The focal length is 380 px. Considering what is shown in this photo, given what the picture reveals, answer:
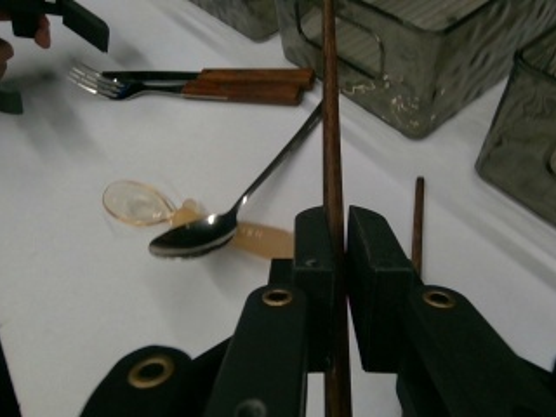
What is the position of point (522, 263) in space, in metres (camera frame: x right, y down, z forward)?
(0.125, 0.028, 0.186)

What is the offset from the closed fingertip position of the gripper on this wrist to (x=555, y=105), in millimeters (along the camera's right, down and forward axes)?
(104, -51, 42)

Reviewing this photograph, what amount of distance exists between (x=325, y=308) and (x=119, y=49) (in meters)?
0.391

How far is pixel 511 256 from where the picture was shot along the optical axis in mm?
189

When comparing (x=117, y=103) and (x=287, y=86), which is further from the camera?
(x=117, y=103)

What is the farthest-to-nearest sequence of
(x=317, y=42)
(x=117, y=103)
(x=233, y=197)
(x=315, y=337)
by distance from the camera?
(x=117, y=103)
(x=317, y=42)
(x=233, y=197)
(x=315, y=337)

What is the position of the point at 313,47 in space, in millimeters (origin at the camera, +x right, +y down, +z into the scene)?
(26, -117, 273)

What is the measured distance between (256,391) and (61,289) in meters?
0.221

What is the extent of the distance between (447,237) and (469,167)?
0.053 meters

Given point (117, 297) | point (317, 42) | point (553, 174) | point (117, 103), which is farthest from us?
point (117, 103)

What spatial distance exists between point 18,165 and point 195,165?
5.87 inches

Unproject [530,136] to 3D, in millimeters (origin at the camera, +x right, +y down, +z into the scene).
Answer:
(120, -34, 172)

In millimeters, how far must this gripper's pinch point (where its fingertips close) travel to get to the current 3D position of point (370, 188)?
126

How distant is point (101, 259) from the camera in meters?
0.236

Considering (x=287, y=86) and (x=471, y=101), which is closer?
(x=471, y=101)

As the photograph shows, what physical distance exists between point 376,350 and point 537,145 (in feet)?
0.502

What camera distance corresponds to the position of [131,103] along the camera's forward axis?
323 mm

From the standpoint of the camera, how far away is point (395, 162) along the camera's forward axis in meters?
0.236

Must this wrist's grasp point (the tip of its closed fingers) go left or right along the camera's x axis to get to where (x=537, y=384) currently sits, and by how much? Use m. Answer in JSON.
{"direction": "right", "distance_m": 0.019}

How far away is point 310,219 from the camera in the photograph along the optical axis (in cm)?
9.4

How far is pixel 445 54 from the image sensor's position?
195mm

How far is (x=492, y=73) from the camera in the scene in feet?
0.802

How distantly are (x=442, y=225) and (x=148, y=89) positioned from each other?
0.839 feet

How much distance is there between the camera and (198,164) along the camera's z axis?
0.267m

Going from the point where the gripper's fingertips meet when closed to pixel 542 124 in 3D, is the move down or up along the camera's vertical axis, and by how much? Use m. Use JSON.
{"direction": "up", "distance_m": 0.045}

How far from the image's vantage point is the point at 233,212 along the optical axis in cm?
21.5

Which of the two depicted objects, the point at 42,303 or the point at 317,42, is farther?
the point at 317,42
